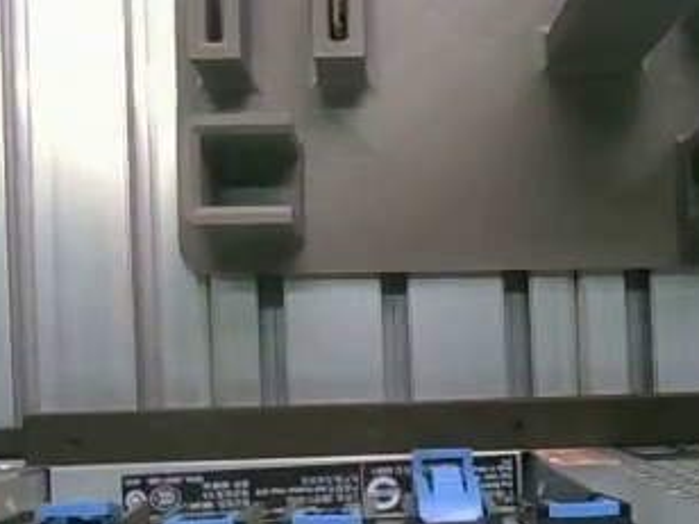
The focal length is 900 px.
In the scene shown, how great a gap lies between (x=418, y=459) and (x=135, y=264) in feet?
0.51

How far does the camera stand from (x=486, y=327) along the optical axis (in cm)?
28.8

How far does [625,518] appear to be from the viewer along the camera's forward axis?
0.444 ft

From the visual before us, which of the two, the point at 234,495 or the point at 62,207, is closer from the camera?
the point at 234,495

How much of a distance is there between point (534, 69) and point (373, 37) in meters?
0.05

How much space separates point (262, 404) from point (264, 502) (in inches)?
1.32

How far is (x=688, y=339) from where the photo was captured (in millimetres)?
286

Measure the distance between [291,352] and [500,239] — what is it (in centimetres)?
7.6

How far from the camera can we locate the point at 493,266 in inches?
11.26

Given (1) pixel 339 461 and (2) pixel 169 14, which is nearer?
(1) pixel 339 461

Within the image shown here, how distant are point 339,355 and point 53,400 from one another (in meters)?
0.09

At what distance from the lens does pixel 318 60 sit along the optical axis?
0.889ft

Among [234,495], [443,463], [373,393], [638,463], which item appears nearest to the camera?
[443,463]

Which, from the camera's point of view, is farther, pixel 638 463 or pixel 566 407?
pixel 566 407

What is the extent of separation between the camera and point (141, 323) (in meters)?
0.29

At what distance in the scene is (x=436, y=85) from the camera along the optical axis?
0.960 ft

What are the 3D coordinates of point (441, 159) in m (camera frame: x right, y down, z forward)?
(0.030, -0.032, 0.290)

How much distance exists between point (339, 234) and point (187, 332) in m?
0.06

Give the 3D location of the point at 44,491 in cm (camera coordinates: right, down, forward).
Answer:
(-8.9, 6.7, 26.0)

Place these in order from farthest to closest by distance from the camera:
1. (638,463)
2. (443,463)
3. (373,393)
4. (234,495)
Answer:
(373,393) → (234,495) → (638,463) → (443,463)

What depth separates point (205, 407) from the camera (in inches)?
11.20

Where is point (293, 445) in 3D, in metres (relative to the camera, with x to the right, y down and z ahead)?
(-0.017, 0.056, 0.269)

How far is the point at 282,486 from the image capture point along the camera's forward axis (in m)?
0.27
